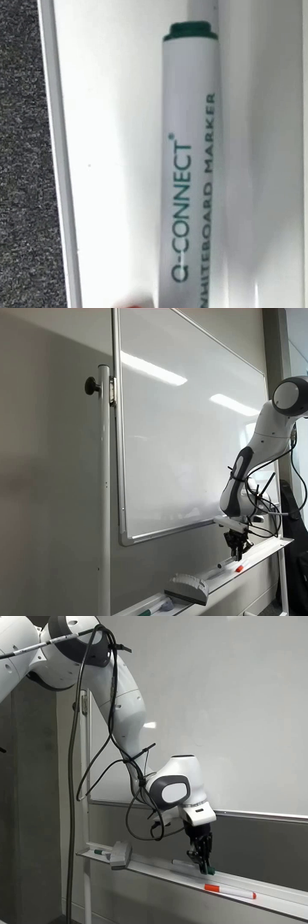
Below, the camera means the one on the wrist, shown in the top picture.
> Is point column 31, row 189 less than 1.7 meters from the camera?
Yes
> Estimate how far point column 34, row 119 lies from point column 18, row 78 in the physical scene. I need it in metres. Round it.
0.09
> What's the camera depth reading for point column 34, row 119? I need it in metres. Round it.
0.88
> What depth would a depth sensor at the camera report for point column 22, row 196? I need it in metres. Round it.
0.94
> Range to point column 18, row 78? I need it in metres. Round it.
0.83
> What's the z-distance of point column 22, row 69 from the camera? I need it in metres. Round it.
0.83
> Distance of point column 31, row 189 relative to point column 22, row 69? I need it in metres. Round it.
0.25
> How far does point column 55, row 211 lie from the point of view of this shot? I need it in metres. Round it.
0.98
